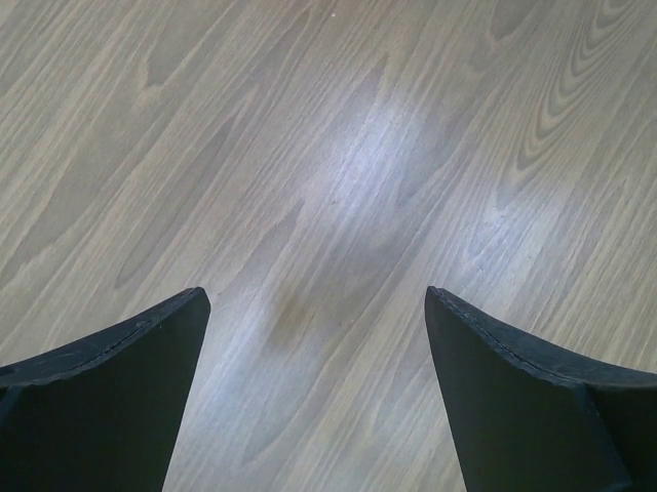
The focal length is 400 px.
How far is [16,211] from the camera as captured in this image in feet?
0.979

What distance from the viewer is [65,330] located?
11.40 inches

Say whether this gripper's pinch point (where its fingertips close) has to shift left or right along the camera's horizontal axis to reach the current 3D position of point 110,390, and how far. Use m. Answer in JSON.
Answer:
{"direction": "left", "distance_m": 0.042}

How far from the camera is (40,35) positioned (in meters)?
0.313

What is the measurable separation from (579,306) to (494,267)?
7.0 centimetres

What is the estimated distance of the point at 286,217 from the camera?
0.300m

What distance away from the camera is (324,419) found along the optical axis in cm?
28.6

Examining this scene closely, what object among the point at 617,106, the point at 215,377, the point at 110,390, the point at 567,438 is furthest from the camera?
the point at 617,106

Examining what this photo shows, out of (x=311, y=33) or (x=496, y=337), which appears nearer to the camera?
(x=496, y=337)

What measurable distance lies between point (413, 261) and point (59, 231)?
0.870 feet

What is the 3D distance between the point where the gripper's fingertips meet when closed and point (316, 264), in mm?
148

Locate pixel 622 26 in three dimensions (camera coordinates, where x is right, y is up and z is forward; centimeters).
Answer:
(23.4, 18.2, 32.0)

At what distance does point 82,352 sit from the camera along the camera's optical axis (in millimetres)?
87

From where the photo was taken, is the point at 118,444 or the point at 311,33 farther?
the point at 311,33

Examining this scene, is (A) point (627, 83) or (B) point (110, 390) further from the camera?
(A) point (627, 83)

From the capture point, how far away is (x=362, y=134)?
0.307 metres

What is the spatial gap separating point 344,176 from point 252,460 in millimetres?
216

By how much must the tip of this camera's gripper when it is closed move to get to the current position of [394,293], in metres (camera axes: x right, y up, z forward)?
(0.052, -0.015, 0.146)

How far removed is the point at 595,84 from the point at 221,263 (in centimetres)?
32.4

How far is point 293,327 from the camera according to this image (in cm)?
29.2

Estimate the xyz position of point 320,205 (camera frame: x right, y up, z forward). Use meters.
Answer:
(-0.008, 0.035, 0.301)

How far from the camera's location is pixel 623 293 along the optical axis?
11.75 inches

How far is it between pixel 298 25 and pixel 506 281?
25.6 cm

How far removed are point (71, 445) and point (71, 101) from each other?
0.319m

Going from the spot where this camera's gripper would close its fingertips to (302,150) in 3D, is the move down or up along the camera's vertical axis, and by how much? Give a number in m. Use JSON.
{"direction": "up", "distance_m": 0.094}

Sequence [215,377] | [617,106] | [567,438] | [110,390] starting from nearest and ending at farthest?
1. [567,438]
2. [110,390]
3. [215,377]
4. [617,106]

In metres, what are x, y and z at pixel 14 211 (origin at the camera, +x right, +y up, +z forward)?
(-0.238, 0.030, 0.298)
